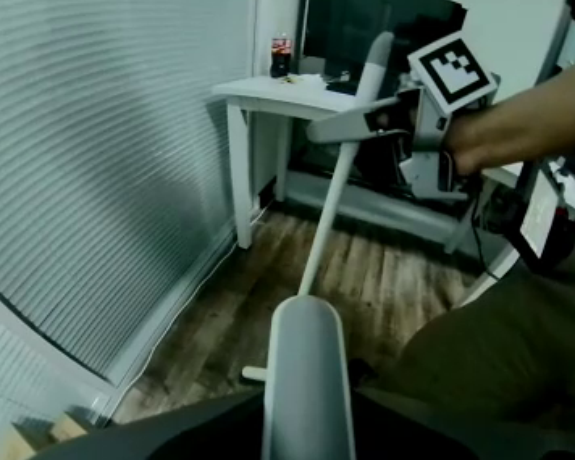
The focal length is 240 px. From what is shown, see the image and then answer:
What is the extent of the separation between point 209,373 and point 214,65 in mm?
1079

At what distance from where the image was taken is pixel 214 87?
2.522 feet

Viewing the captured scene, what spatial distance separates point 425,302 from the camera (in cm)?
103.2

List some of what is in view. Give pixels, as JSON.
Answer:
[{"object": "dustpan handle", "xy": [310, 434]}, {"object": "broom handle", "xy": [330, 199]}]

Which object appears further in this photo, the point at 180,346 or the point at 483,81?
the point at 180,346

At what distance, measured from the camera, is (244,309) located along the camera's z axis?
0.95 m

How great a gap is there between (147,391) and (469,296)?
52.65 inches

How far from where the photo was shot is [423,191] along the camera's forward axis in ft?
0.76

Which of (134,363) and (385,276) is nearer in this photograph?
(134,363)

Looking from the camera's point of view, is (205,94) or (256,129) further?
(256,129)

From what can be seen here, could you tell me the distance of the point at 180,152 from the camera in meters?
0.80

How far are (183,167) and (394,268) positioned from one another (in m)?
1.08

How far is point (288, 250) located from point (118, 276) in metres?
0.78

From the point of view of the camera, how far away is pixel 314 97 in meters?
0.72

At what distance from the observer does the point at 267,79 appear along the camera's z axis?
93.6 centimetres

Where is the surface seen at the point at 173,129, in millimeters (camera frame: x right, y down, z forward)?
(-356, -323, 736)

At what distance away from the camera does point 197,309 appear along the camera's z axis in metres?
0.93

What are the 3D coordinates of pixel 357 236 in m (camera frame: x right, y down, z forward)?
(0.405, 0.030, 1.378)
